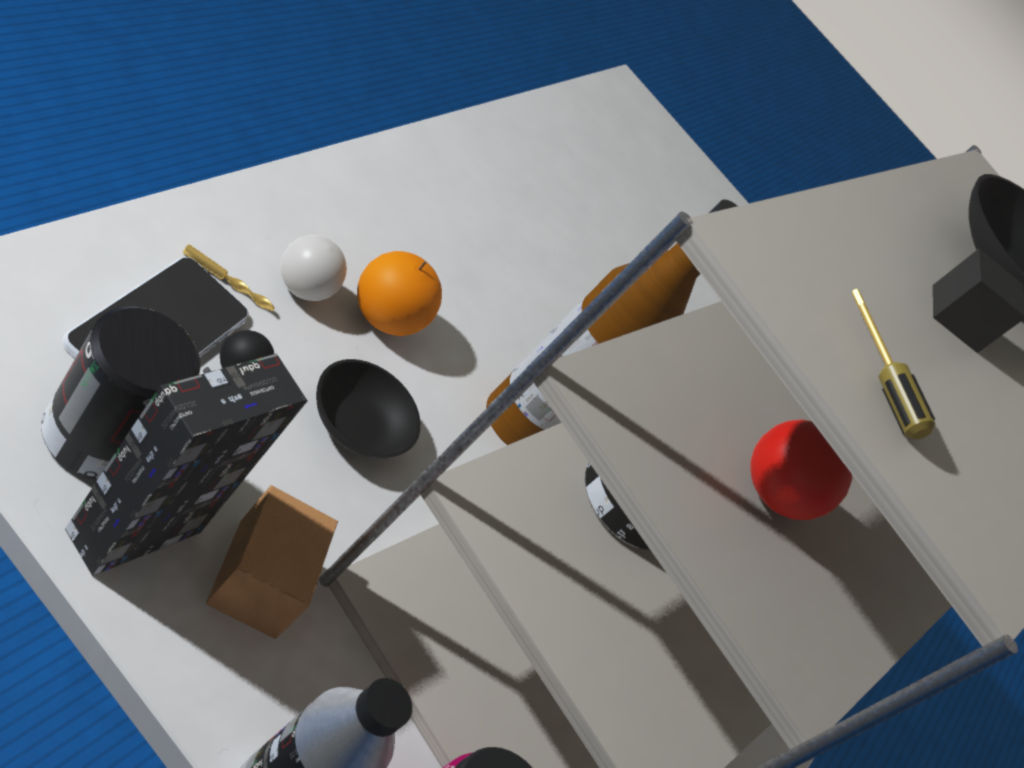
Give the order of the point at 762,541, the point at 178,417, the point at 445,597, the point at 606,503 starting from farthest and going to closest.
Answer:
the point at 445,597 → the point at 606,503 → the point at 762,541 → the point at 178,417

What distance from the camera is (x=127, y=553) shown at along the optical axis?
2.664 ft

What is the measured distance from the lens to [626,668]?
824 mm

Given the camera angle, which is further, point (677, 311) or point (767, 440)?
point (677, 311)

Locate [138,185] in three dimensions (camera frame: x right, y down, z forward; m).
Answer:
(-0.715, -0.380, 2.343)

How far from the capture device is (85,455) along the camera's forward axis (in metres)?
0.827

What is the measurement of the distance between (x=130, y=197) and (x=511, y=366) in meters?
1.384

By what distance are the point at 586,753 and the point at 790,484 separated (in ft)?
1.042

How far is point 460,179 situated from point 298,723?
28.55 inches

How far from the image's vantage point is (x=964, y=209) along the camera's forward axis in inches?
35.19

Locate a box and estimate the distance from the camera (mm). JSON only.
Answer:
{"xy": [273, 563], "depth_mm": 829}

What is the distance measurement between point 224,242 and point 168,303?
4.21 inches

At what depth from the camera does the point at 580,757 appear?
93.7 cm

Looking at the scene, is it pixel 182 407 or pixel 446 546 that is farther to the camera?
pixel 446 546

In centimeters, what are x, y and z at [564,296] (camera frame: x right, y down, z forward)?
(5.6, -9.3, 129.7)

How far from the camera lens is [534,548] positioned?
0.840 meters

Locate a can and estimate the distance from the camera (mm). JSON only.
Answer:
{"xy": [114, 385], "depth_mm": 777}

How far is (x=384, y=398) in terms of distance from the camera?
3.418 feet

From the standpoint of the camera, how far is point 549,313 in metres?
1.265
